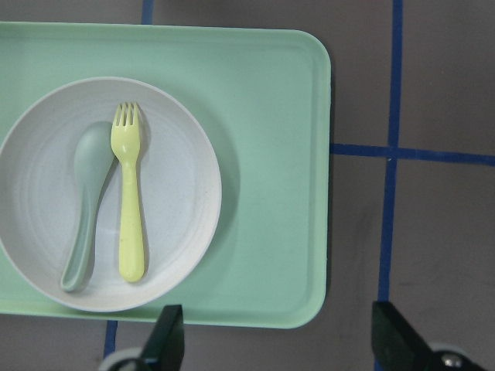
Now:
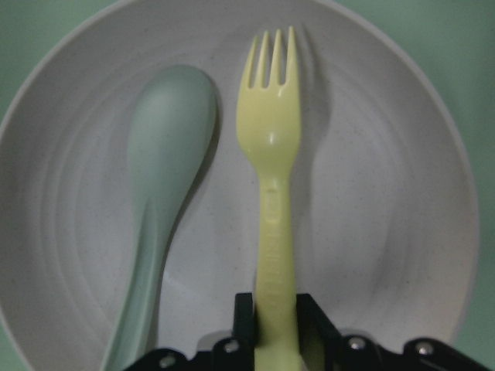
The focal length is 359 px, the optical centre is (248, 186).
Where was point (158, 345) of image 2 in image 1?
[96, 263]
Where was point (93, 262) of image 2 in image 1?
[59, 223]
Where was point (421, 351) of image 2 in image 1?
on the gripper
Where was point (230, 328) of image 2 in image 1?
on the gripper
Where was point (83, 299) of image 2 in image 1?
[54, 243]
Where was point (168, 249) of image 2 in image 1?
[96, 211]
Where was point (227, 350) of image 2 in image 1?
on the gripper
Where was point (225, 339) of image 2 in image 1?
on the gripper
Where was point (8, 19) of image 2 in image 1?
out of view
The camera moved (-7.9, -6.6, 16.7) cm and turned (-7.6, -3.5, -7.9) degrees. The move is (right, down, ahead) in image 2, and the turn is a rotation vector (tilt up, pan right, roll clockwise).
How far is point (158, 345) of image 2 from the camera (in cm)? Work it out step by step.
Same point in image 1: (96, 263)
Lens distortion: small
Without the rotation = (96, 263) rotated by (7.6, 3.5, 7.9) degrees = (118, 194)
Parallax in y = 194 − 345 = -151 px
Pixels from centre = 194 − 186 = 8 px
Depth = (focal length × move down − pixels from centre × move ahead) / parallax = (359 × (-6.6) − 8 × 16.7) / (-151) = (-2369.4 − 133.6) / (-151) = -2503 / (-151) = 16.6 cm
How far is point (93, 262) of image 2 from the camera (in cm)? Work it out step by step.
Same point in image 1: (59, 223)
Lens distortion: small
Without the rotation = (59, 223) rotated by (7.6, 3.5, 7.9) degrees = (86, 151)
Parallax in y = 151 − 262 = -111 px
Pixels from centre = 151 − 186 = -35 px
Depth = (focal length × move down − pixels from centre × move ahead) / parallax = (359 × (-6.6) − (-35) × 16.7) / (-111) = (-2369.4 − (-584.5)) / (-111) = -1784.9 / (-111) = 16.1 cm
